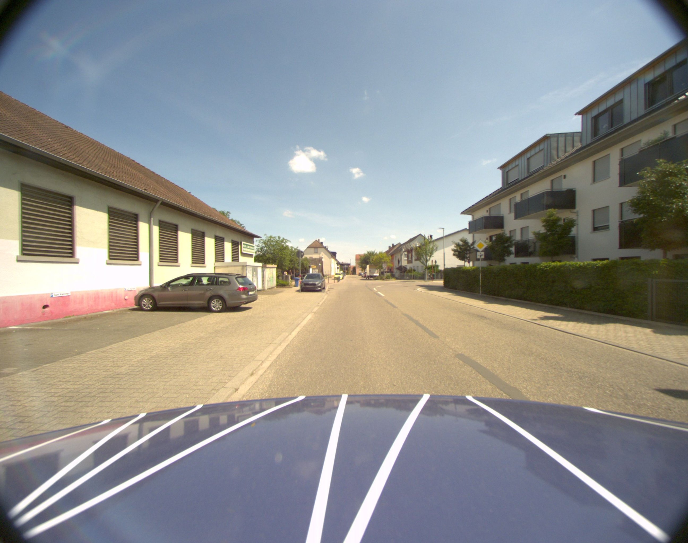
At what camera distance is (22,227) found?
6904 millimetres

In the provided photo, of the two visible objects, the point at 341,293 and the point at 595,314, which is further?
the point at 341,293

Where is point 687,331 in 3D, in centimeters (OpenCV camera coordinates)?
(873, 145, 617)

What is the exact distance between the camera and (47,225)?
7.39 metres

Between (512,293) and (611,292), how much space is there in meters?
4.87

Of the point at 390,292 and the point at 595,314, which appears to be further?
the point at 390,292

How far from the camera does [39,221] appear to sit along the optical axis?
23.8 feet

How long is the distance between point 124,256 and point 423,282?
28.1 metres

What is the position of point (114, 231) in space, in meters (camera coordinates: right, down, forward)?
(-9.10, -1.68, 9.52)

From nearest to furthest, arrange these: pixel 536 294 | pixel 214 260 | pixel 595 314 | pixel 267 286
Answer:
1. pixel 595 314
2. pixel 536 294
3. pixel 214 260
4. pixel 267 286

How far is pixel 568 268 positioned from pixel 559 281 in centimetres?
77

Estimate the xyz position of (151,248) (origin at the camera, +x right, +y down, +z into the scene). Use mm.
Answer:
(-8917, -1191, 11136)

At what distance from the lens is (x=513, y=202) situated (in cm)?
2038

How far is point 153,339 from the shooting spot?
5977 millimetres

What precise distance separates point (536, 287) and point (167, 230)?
18.4 m

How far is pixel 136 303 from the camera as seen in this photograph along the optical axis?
896 cm

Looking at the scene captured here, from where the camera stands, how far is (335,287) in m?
25.3

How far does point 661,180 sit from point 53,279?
18868 millimetres

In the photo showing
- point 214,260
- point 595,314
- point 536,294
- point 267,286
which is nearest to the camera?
point 595,314

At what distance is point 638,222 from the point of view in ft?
25.2

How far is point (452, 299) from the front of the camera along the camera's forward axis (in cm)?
1425

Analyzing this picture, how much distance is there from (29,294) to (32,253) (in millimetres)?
1179
